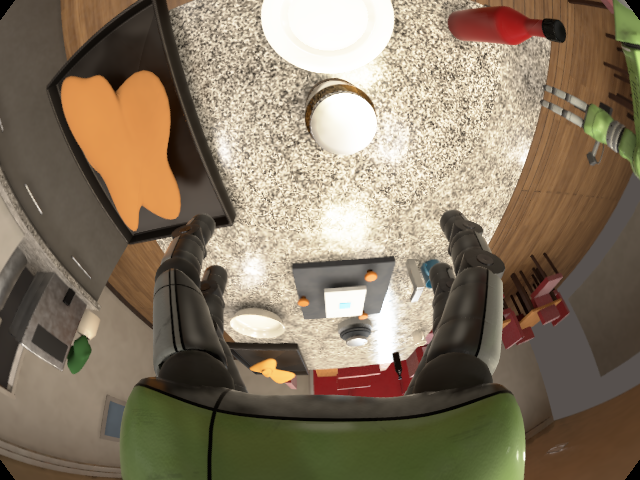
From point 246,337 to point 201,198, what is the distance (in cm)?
98.3

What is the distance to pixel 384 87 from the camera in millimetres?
421

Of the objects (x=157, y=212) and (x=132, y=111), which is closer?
(x=132, y=111)

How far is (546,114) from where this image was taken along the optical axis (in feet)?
3.662

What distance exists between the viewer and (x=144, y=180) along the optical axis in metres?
0.412

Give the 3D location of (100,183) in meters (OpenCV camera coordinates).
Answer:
(-0.712, -0.183, 0.505)

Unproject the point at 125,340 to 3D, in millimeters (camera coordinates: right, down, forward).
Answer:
(-3179, 1643, 2635)

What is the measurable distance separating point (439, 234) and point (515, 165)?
365mm

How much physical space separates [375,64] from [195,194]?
55.8 cm

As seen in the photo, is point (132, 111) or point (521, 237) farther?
point (521, 237)

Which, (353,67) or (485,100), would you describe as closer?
(353,67)

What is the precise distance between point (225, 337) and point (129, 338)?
175.9cm

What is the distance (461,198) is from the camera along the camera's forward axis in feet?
2.072

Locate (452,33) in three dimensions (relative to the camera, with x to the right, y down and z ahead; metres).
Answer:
(0.286, -0.446, 0.305)

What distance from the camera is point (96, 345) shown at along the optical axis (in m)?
1.995

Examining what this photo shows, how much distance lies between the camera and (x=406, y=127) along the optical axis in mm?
486

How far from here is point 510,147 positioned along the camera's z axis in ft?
1.630

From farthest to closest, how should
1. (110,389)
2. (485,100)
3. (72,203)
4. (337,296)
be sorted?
(110,389), (72,203), (337,296), (485,100)

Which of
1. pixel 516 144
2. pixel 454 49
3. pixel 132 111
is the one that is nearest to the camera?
pixel 132 111

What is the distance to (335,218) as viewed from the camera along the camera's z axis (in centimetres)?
67.5

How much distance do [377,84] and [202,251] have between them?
0.498m

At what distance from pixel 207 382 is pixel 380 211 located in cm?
66.5

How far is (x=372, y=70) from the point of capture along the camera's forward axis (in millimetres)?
394
